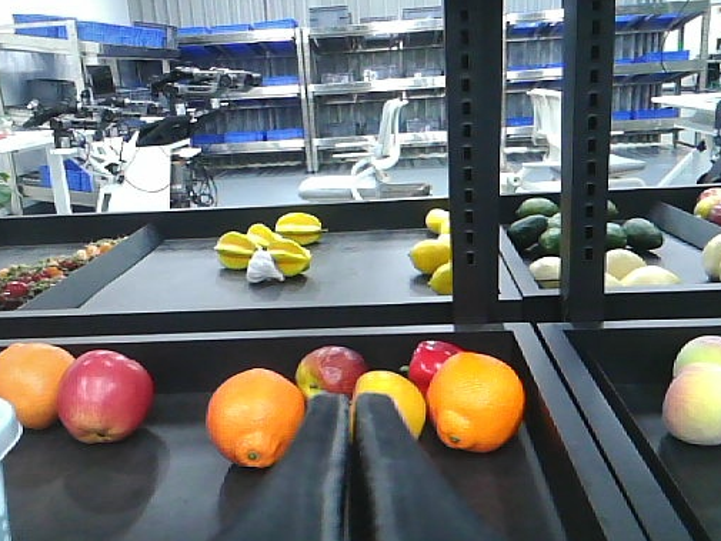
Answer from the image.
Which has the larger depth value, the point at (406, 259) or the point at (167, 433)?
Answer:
point at (406, 259)
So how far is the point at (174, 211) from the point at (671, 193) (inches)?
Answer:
42.5
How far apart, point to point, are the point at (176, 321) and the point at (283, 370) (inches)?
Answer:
7.4
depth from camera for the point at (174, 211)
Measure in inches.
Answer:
63.7
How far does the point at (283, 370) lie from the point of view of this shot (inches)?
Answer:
33.0
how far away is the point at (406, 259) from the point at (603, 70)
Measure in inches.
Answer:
25.6
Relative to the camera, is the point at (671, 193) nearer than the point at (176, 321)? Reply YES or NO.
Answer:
NO
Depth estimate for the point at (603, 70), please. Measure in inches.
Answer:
29.6
